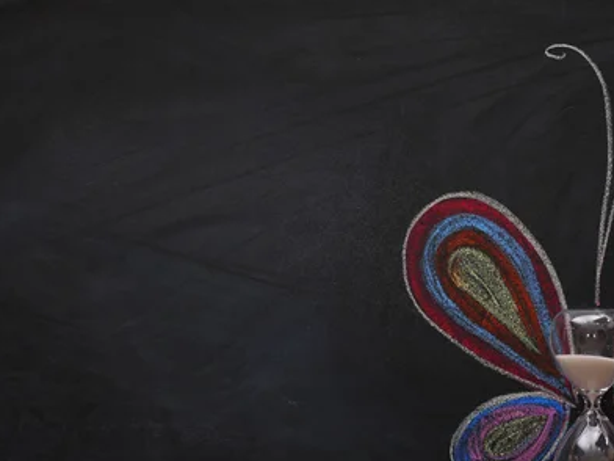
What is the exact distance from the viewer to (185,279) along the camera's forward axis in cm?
268

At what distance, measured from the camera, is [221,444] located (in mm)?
2628

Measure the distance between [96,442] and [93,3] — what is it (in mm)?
937

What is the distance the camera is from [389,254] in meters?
2.65

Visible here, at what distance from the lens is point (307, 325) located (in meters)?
2.65

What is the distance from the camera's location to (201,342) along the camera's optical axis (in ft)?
8.73

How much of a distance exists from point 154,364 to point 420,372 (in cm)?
56

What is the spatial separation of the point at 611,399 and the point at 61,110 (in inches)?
51.7

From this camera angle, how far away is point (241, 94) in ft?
8.89

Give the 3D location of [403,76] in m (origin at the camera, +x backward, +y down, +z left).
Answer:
(-2.69, -0.33, -0.21)

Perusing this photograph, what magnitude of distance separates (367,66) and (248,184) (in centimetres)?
36

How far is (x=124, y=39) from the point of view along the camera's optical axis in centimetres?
274

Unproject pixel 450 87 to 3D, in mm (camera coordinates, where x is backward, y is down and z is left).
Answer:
(-2679, -306, -306)

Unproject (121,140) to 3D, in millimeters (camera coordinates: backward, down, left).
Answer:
(-2719, -193, 397)

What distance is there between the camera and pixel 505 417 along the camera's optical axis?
2.59 meters

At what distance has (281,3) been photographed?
8.93 feet

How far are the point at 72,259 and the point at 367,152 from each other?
0.66m

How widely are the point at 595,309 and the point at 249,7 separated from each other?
978mm
